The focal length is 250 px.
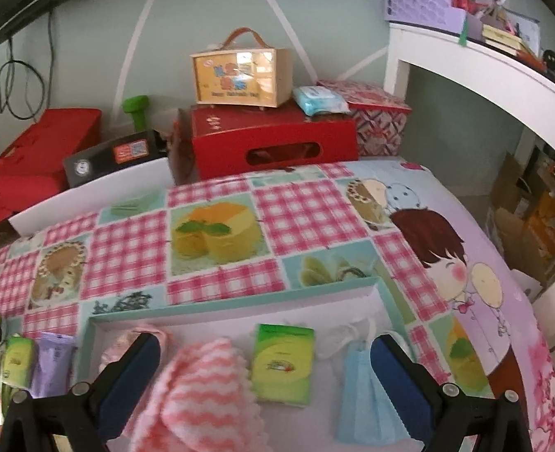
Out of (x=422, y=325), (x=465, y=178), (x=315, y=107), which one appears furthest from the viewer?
(x=465, y=178)

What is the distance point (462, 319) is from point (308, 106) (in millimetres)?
458

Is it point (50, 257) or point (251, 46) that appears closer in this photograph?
point (50, 257)

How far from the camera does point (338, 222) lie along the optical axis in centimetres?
31.5

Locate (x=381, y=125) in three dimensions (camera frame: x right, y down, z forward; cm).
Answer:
(25.7, -25.5, 55.7)

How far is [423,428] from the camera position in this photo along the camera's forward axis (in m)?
0.050

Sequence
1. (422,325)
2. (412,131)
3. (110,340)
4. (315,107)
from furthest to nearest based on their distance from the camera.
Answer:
(412,131) > (315,107) > (422,325) > (110,340)

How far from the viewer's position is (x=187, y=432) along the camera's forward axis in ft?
0.335

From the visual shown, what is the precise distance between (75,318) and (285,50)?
0.578 metres

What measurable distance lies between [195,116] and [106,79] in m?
0.302

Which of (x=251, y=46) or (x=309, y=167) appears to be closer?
(x=309, y=167)

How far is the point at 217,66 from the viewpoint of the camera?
45.9cm

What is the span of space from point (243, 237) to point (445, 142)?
1.020 meters

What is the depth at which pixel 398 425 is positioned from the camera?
12.9 centimetres

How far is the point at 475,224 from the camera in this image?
0.313 metres

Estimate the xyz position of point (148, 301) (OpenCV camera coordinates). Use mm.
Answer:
(-136, 76, 233)

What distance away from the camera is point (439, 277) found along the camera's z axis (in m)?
0.251

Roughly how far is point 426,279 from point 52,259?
513 mm

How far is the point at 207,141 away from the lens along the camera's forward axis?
425mm

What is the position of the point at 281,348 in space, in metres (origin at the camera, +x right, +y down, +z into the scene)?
(0.004, 0.093, 0.178)

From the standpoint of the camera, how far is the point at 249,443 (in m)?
0.107

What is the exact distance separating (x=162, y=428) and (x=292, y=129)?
18.89 inches

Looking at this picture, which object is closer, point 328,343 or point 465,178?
point 328,343
